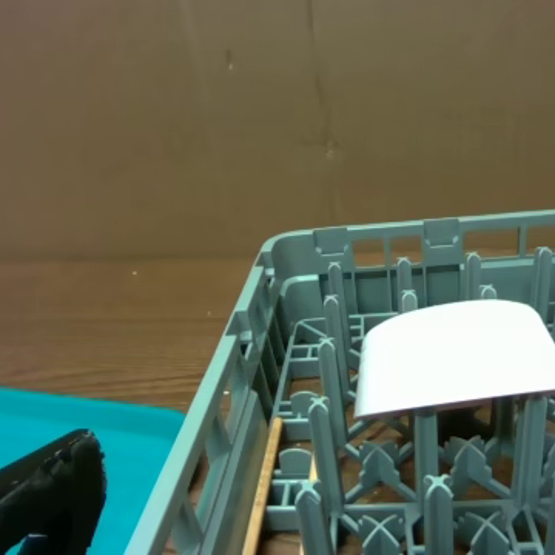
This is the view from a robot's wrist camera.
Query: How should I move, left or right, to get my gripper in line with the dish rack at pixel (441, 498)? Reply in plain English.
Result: For alignment with the dish rack at pixel (441, 498), the direction of travel is right.
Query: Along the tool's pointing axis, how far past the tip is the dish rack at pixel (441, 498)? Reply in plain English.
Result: The gripper's remaining advance to be level with the dish rack at pixel (441, 498) is 6.9 cm.
